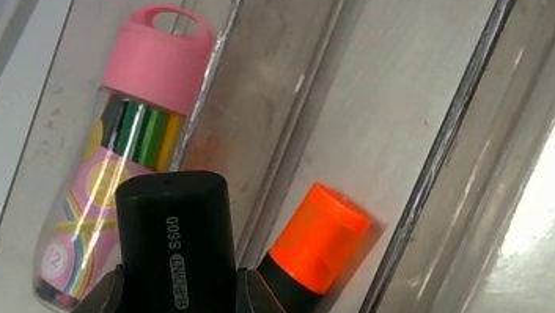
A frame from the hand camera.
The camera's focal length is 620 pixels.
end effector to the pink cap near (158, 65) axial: 0.12 m.
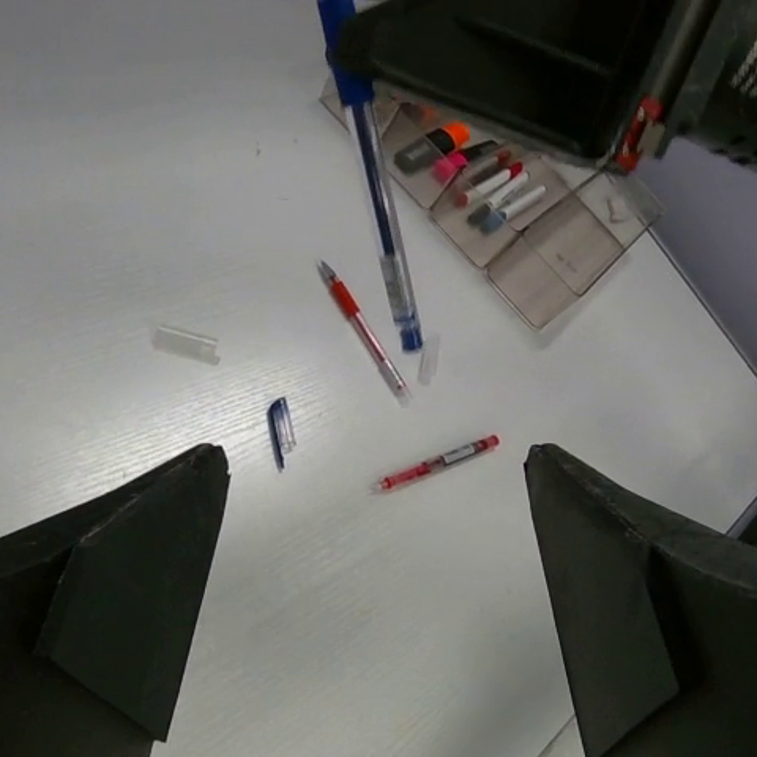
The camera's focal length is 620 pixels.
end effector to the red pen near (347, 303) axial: 0.28 m.
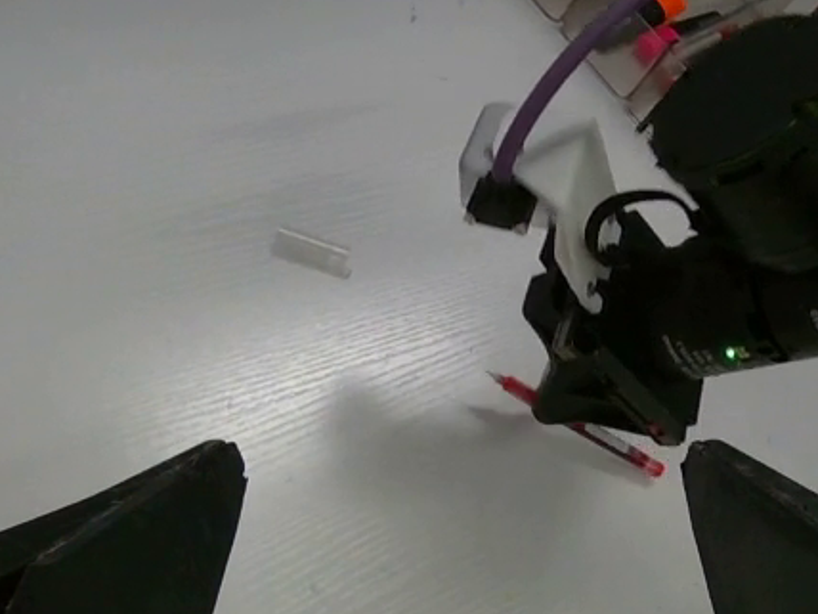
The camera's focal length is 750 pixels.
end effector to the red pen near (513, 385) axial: 0.17 m.
